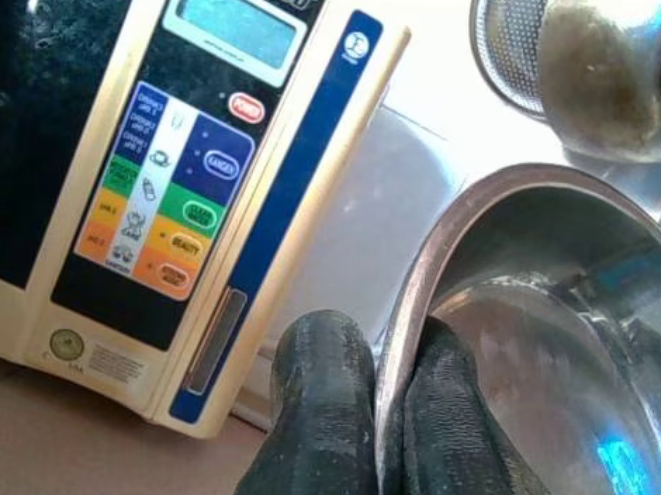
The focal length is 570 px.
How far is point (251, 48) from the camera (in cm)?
29.5
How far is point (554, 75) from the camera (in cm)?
39.7
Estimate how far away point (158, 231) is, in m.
0.31
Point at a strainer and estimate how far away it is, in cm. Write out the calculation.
Position in the image: (511, 48)
Endpoints: (477, 53), (536, 55)
Span in pixels = √((536 − 477)² + (55 − 53)²) = 59 px
Actual span ≈ 4.7 cm
Distance from the camera = focal length × actual span / span in pixels = 570 × 4.7 / 59 = 45.4 cm
